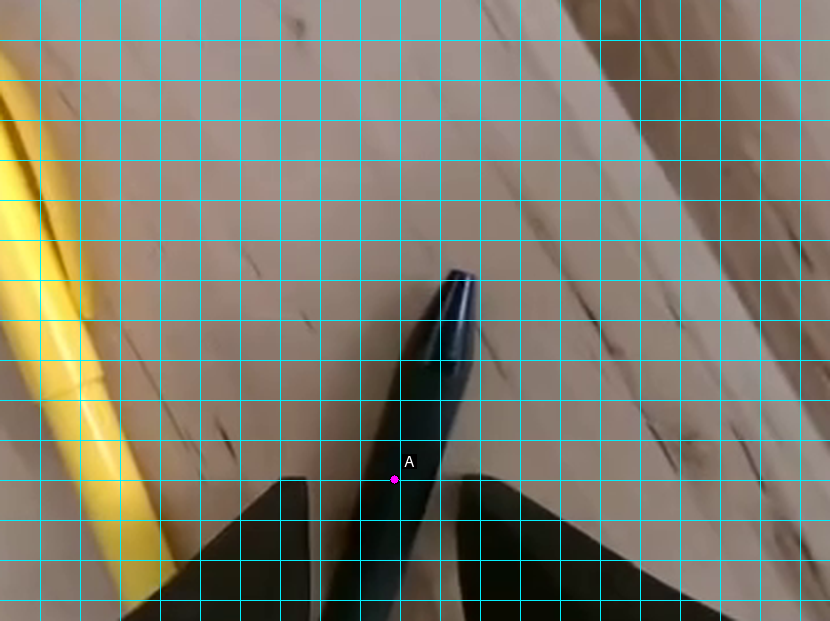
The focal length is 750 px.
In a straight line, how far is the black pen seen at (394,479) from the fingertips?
2.9 cm.
